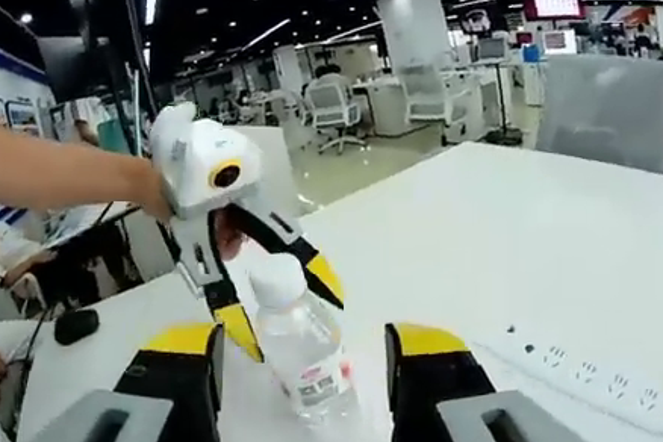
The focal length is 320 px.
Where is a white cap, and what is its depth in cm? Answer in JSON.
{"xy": [279, 283], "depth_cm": 18.9}
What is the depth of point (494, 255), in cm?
39.6
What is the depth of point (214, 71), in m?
4.88
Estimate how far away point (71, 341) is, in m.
0.40
